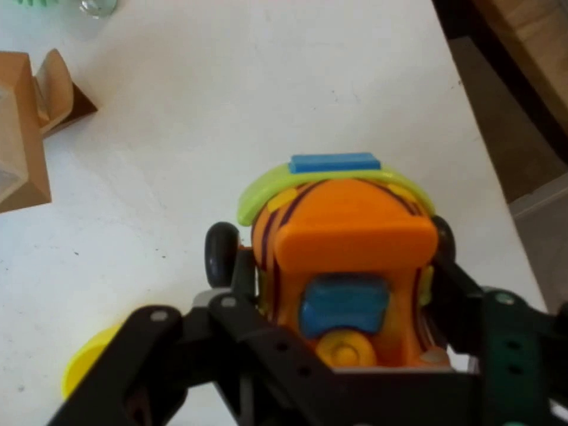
- the spot at pixel (548, 231) observed depth (m): 1.267
- deeper of the spot at pixel (243, 58) and the spot at pixel (216, 254): spot at pixel (243, 58)
- the spot at pixel (527, 69) depth from viewpoint (m): 0.461
- the spot at pixel (328, 141) observed depth (m): 0.243
- the spot at pixel (548, 231) ↔ the spot at pixel (258, 74) distance (m): 1.292
